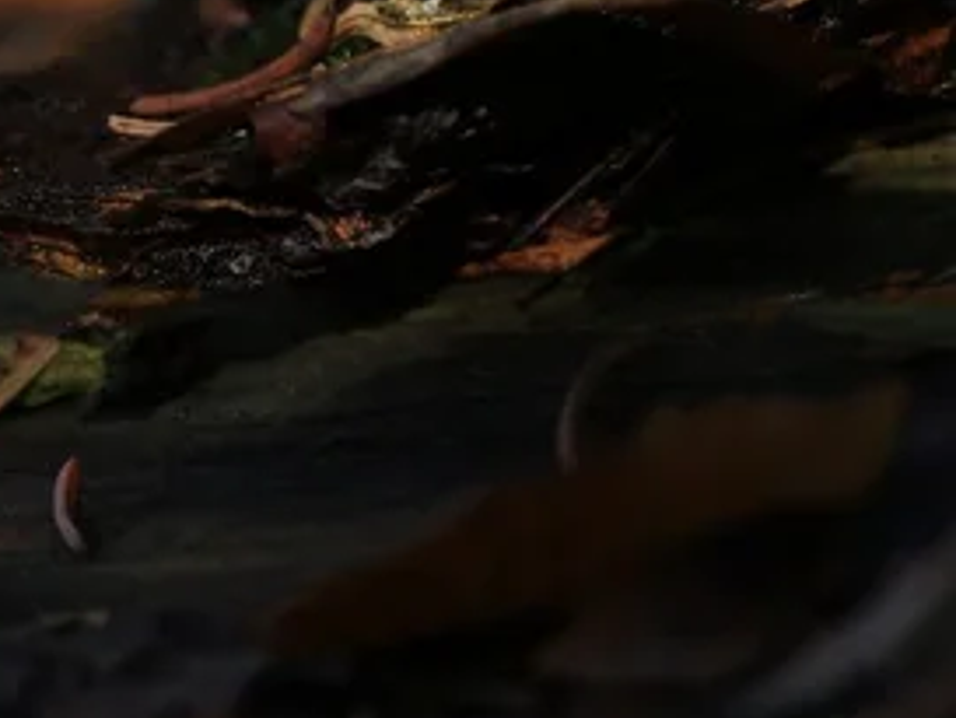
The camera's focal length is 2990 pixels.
Q: Could you estimate how far the fallen leaf at <600, 516> is from the camera? No need to be exact. Write numbers in words.
A: ninety-six millimetres
